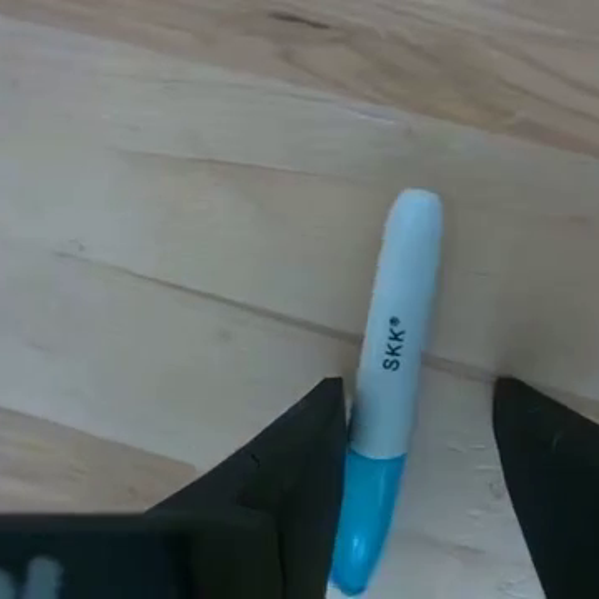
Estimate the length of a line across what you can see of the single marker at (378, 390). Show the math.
Physical size ≈ 1.0 cm
Opposite edges: (356, 387), (415, 397)
Size in the image = √((415 − 356)² + (397 − 387)²) = 60 px
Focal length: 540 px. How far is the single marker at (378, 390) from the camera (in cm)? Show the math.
Depth = focal length × physical size ÷ size in the image = 540 × 1.0 ÷ 60 = 9.0 cm
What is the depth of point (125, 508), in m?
0.11
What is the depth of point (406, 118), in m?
0.08
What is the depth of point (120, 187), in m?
0.09
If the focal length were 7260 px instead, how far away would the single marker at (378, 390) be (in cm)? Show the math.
Depth = focal length × physical size ÷ size in the image = 7260 × 1.0 ÷ 60 = 121.0 cm
